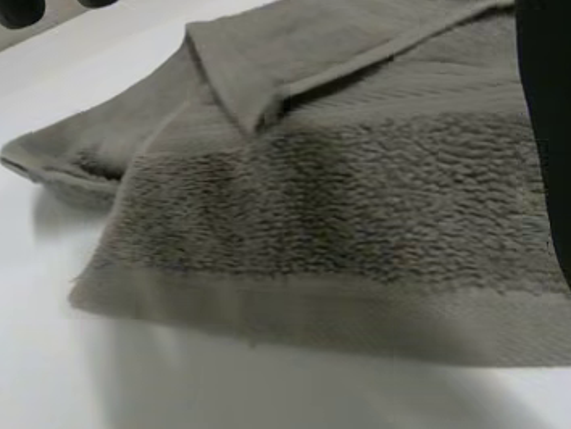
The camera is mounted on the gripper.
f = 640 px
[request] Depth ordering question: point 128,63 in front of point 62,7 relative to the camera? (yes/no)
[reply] yes
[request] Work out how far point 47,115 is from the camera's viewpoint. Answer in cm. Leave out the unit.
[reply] 48.1
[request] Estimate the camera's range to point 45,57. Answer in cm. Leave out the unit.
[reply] 57.8
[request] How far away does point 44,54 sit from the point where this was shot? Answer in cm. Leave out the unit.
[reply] 58.7
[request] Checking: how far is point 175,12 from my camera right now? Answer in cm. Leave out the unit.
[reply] 57.4
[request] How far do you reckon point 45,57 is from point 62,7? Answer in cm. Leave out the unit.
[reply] 8.7
